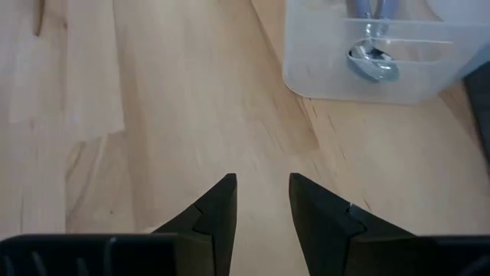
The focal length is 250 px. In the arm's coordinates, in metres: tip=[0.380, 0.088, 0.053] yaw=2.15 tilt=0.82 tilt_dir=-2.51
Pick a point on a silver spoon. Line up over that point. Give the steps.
Silver spoon: at (373, 66)
Going straight down, the gripper lands at: (263, 209)
Error right in the picture ≈ 0.083 m
Error up in the picture ≈ 0.098 m
Picture right, in the arm's axes = (cos(yaw), sin(yaw)) = (cos(2.15), sin(2.15)) = (-0.547, 0.837)
Picture up, in the arm's axes = (-sin(yaw), cos(yaw)) = (-0.837, -0.547)
Move = error right × picture right + error up × picture up = 0.083 × (-0.547, 0.837) + 0.098 × (-0.837, -0.547) = (-0.127, 0.016) m
New position = tip + move = (0.380, 0.088) + (-0.127, 0.016) = (0.253, 0.104) m
Length of the move = √((-0.127)² + 0.016²) = 0.128 m
Lined up before moving (within 0.02 m)? 0.128 ≥ 0.02, so no
